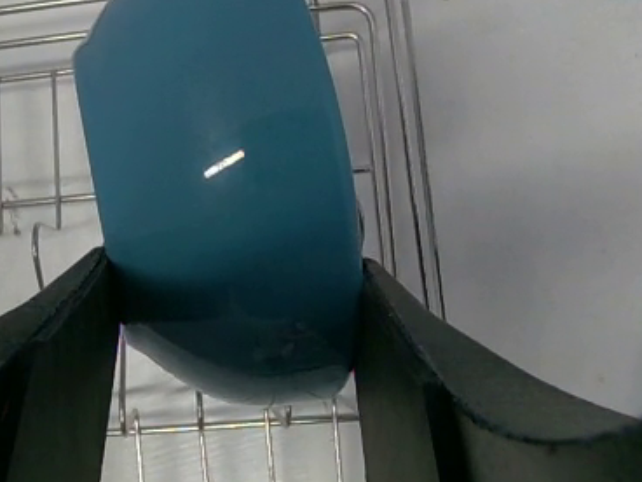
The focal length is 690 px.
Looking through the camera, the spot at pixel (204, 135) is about 118 millimetres away.
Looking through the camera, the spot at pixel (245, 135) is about 117 millimetres away.
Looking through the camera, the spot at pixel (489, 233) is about 329 millimetres away.
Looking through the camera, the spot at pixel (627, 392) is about 325 millimetres away.
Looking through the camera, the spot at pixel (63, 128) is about 339 millimetres away.
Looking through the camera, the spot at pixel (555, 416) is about 70 millimetres away.
